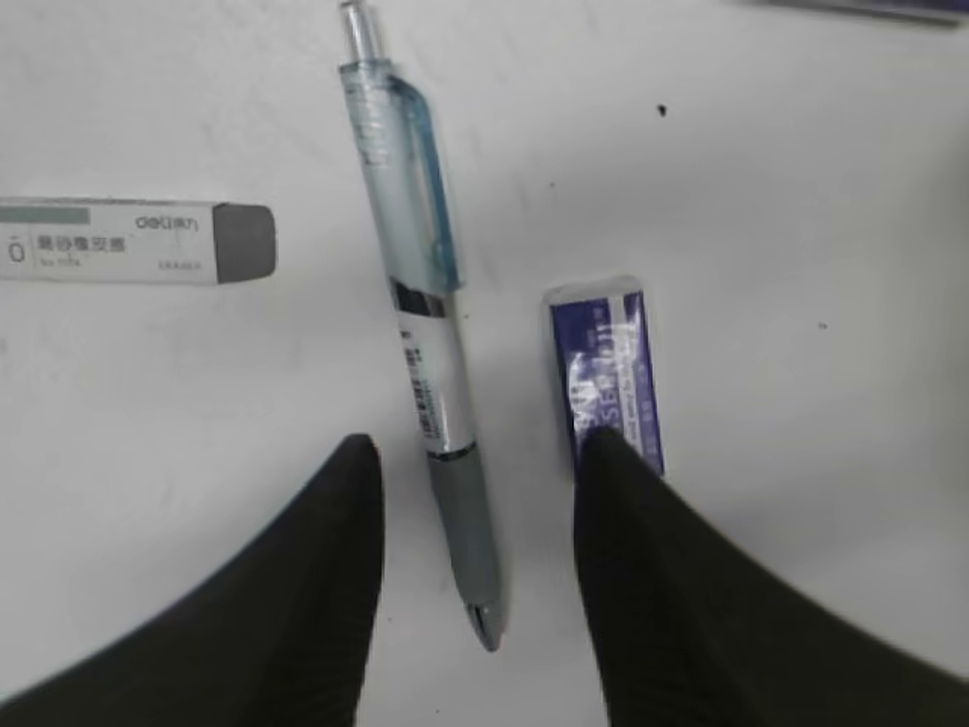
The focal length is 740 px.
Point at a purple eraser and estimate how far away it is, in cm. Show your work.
Pixel: (606, 371)
Opposite edges: (557, 386), (653, 375)
Span in the image = √((653 − 557)² + (386 − 375)²) = 97 px
Real span ≈ 2.0 cm
Depth = focal length × real span / span in the image = 740 × 2.0 / 97 = 15.3 cm
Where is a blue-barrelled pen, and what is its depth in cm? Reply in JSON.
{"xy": [417, 324], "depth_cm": 15.4}
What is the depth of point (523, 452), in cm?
17.3
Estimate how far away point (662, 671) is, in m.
0.076
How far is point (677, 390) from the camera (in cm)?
16.8
